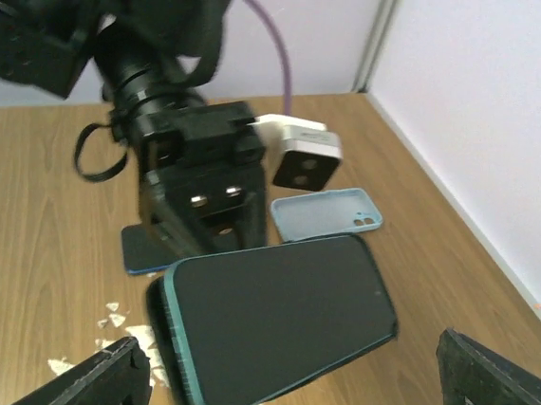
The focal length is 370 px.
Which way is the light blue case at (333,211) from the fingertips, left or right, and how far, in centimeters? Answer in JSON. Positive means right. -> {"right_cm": 5.9}
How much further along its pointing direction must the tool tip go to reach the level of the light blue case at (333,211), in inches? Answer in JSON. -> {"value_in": 16.5}
